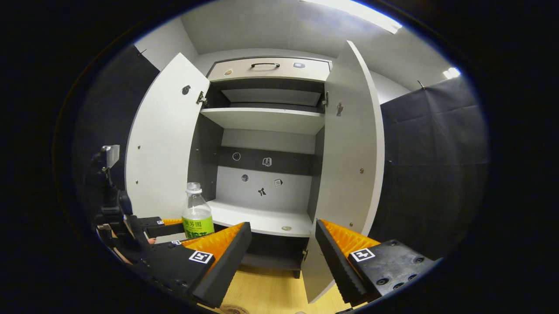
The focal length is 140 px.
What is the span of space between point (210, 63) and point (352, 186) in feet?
6.051

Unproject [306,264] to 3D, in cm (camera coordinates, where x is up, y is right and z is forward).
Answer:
(-40.7, 9.0, 35.0)

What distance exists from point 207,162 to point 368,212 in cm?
62.4

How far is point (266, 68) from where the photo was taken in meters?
0.436

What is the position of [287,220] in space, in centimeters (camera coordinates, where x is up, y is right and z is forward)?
(-27.6, 2.6, 51.4)

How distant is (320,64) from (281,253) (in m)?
0.990

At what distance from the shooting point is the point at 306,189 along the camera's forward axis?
2.146 ft

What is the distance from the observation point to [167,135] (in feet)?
0.998

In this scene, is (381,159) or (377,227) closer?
(381,159)

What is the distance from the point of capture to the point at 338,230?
0.358 ft

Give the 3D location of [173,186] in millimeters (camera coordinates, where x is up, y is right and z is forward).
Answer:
(-94, -349, 350)

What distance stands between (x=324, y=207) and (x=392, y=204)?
87.7cm

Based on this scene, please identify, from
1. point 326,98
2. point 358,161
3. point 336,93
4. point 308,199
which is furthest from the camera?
point 308,199

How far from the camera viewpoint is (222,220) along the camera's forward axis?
430 millimetres

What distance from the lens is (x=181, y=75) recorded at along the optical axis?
0.271 metres

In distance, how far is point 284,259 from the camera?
497mm

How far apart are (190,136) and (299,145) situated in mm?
482

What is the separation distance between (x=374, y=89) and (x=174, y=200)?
1.983 feet

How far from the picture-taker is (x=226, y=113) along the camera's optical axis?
0.467 meters

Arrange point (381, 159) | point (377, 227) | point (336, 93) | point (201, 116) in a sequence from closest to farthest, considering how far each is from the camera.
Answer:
point (381, 159) → point (336, 93) → point (201, 116) → point (377, 227)

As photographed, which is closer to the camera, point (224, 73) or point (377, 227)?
point (224, 73)

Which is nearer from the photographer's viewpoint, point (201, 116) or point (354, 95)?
point (354, 95)

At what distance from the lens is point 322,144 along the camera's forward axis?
49.2cm
